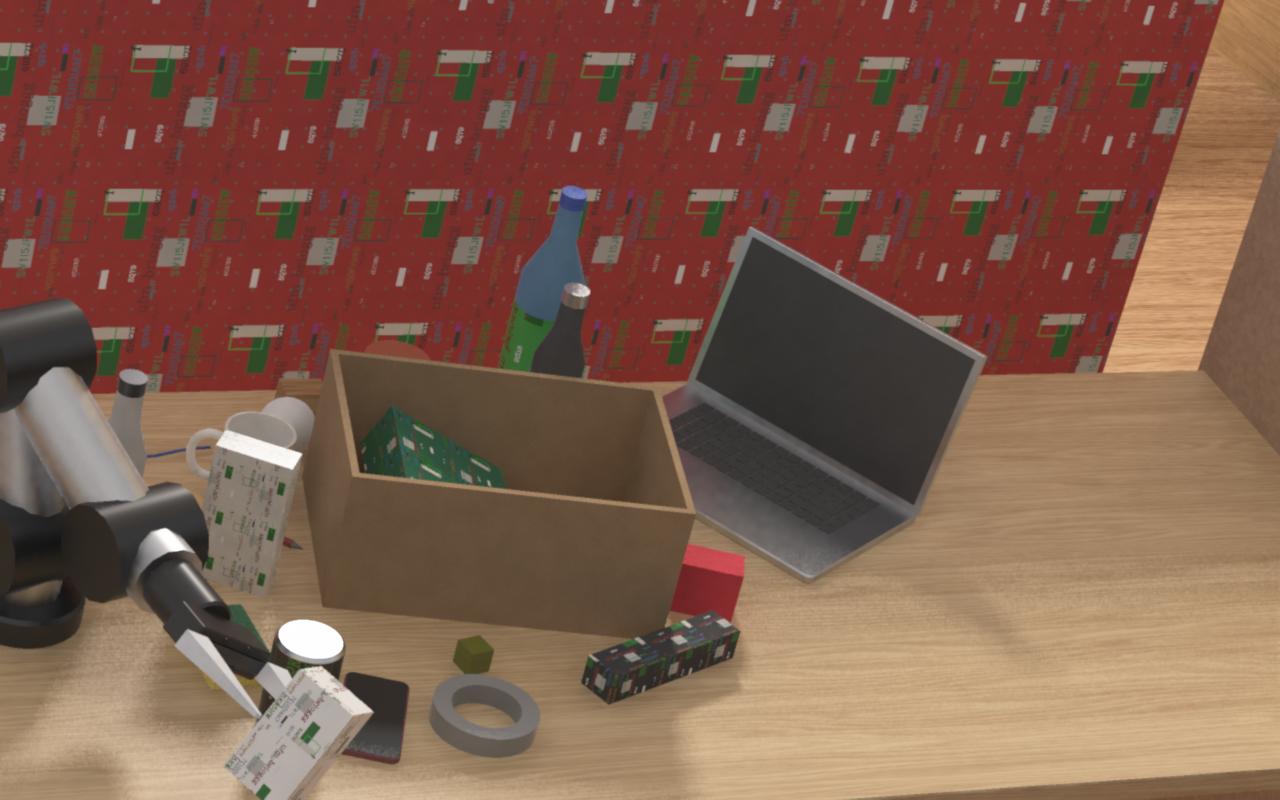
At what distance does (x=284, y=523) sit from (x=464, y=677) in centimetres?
26.1

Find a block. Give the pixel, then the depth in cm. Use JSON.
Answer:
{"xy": [708, 582], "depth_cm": 478.3}

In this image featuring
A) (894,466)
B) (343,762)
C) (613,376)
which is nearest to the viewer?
(343,762)

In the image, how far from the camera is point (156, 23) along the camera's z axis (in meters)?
4.953

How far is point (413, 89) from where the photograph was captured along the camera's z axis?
514.3 centimetres

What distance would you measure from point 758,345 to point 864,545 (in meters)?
0.315

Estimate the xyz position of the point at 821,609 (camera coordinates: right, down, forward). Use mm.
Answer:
(206, 237, 4879)

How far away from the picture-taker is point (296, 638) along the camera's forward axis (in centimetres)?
439.4

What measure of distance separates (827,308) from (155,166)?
0.811 m

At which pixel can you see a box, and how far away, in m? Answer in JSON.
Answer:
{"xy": [660, 657], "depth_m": 4.650}

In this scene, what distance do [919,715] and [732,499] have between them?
16.29 inches

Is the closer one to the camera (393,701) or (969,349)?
(393,701)

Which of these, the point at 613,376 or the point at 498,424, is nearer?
the point at 498,424

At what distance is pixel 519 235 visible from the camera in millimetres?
5326

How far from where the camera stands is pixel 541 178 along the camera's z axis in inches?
208.30

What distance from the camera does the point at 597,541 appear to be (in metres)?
4.662

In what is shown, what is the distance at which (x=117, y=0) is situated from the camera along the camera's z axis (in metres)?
4.916

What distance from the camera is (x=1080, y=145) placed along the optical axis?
5601 mm

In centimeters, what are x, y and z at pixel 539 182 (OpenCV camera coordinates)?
(-12.3, -26.7, 529.3)
